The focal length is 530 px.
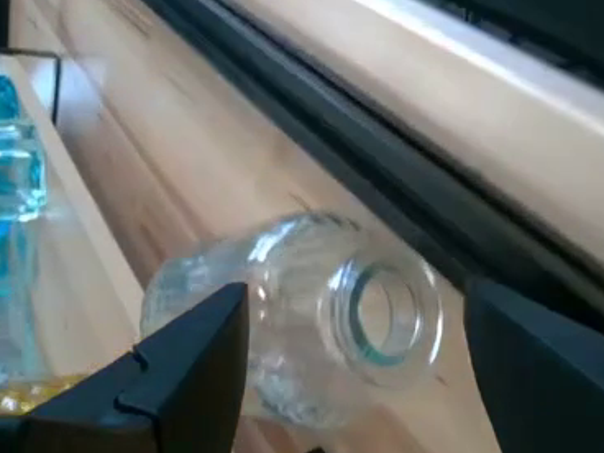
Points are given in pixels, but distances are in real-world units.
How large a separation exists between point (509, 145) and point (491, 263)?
0.094 feet

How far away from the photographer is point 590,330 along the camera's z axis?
0.08m

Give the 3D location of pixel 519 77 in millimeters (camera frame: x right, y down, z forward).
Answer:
(53, -36, 128)

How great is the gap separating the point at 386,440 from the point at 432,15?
0.447 ft

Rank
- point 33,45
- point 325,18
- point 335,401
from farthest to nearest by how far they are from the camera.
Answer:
point 33,45, point 325,18, point 335,401

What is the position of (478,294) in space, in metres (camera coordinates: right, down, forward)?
(0.032, 0.012, 0.098)

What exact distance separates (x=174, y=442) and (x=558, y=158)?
99 mm

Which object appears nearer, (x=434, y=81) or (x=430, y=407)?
(x=434, y=81)

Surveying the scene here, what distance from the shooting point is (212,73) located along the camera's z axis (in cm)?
24.6

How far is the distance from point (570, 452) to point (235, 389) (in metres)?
0.05

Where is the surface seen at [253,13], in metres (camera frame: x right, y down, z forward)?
(-0.019, -0.082, 0.204)

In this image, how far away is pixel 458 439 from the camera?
0.15 metres

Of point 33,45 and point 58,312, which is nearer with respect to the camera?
point 58,312

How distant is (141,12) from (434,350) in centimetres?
25.6

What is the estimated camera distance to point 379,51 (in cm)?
15.6

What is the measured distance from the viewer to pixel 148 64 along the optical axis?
0.30 metres

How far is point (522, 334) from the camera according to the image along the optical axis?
8.1cm

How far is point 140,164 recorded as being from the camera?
325mm

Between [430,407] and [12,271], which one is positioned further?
[12,271]

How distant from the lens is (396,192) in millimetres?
150

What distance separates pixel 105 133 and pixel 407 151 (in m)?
0.28

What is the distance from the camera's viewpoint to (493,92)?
0.13 m

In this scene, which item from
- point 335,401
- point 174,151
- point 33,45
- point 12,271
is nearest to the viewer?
point 335,401
